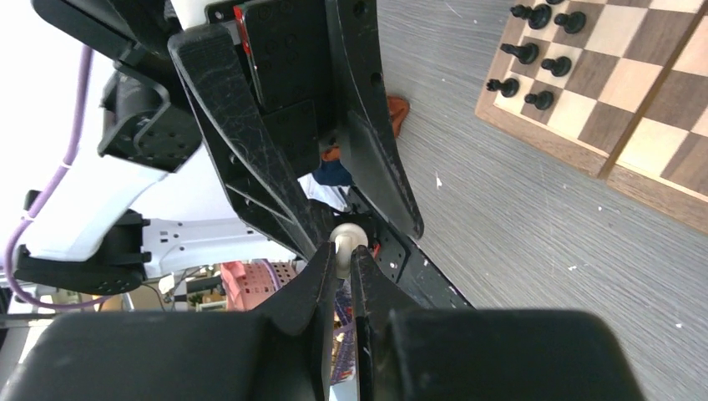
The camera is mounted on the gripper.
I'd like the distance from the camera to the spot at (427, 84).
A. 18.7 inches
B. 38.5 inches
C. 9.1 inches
A.
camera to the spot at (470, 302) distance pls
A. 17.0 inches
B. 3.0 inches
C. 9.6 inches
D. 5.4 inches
A.
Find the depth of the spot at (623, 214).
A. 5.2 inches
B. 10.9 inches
B.
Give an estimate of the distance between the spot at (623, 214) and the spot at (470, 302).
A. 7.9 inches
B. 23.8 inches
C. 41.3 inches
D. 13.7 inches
A.
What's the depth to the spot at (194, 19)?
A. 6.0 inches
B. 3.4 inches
A.
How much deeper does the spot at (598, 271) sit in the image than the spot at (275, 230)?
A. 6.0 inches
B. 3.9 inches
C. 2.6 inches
B.
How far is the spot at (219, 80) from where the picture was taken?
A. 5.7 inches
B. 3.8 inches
A.
